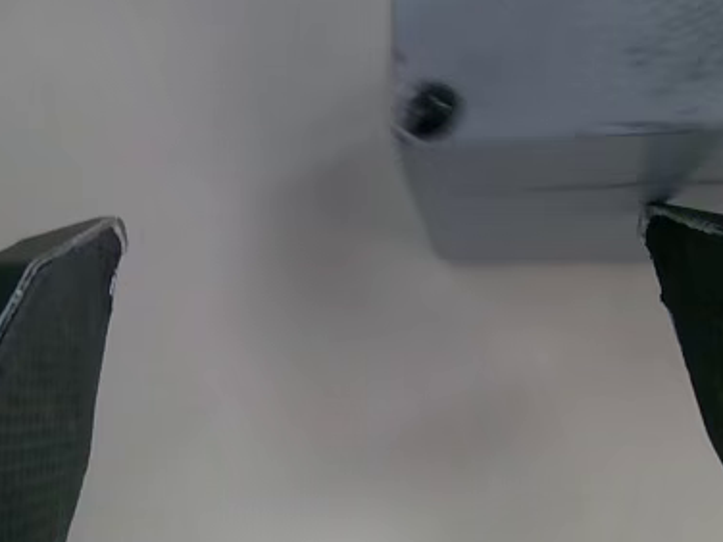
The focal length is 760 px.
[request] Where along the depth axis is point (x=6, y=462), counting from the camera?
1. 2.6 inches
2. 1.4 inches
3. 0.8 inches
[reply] 1.
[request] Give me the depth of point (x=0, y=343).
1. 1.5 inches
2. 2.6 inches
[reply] 2.
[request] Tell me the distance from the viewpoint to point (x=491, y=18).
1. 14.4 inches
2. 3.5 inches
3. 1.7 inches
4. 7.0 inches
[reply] 2.
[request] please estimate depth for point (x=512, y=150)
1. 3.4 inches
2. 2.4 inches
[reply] 1.
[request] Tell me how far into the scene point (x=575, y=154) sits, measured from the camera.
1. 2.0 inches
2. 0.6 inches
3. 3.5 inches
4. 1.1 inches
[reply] 3.
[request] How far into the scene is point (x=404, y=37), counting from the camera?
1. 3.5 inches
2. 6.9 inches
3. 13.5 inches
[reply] 1.
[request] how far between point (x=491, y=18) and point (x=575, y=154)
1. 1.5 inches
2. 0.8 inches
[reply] 2.
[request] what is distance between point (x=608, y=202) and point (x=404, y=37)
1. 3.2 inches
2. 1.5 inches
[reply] 2.
